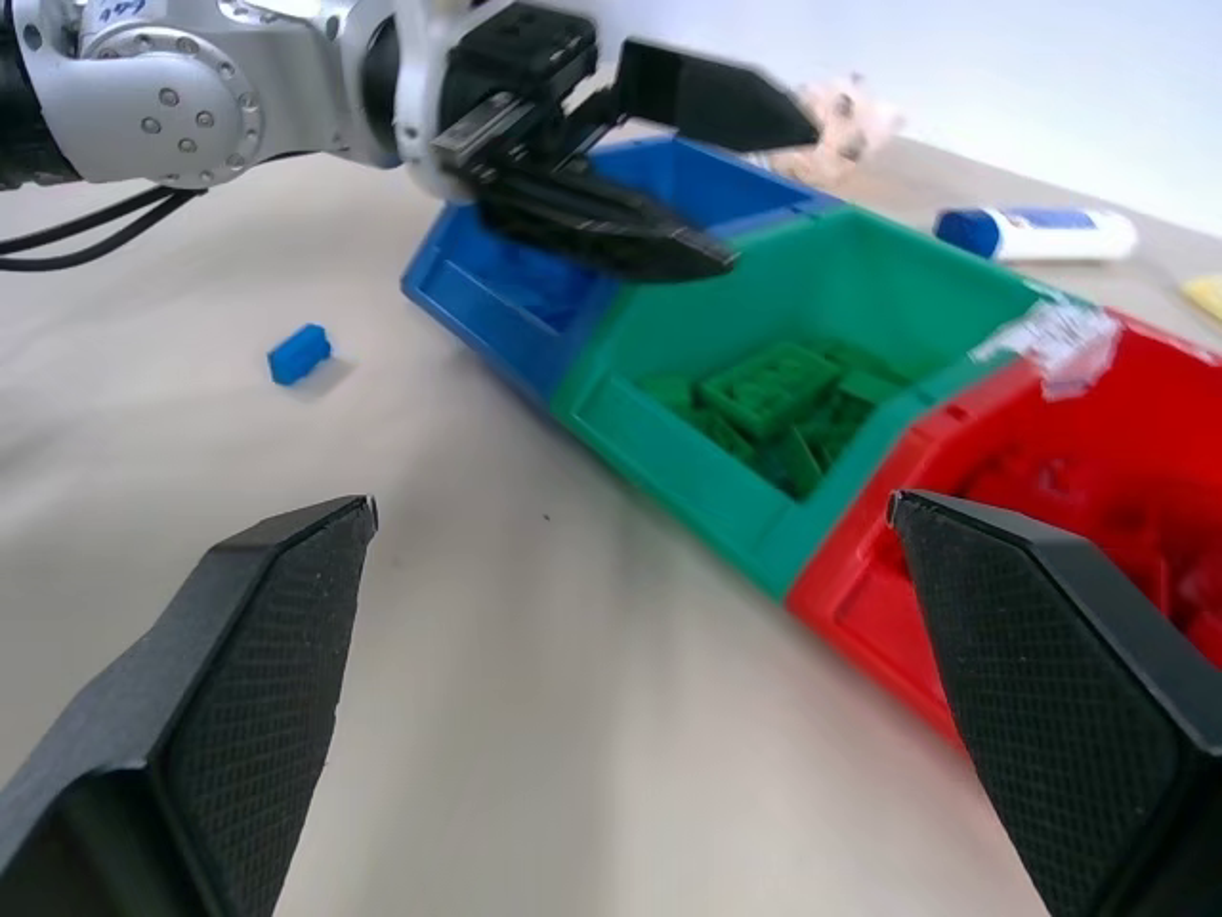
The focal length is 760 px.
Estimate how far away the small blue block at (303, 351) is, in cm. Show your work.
Actual size ≈ 3.3 cm
Endpoints: (271, 376), (326, 334)
Apparent size = sqrt((326 - 271)^2 + (376 - 334)^2) = 69 px
Distance = focal length * actual size / apparent size = 760 * 3.3 / 69 = 36.3 cm
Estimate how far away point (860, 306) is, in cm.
35.7
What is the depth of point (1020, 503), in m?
0.238
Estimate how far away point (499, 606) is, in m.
0.256
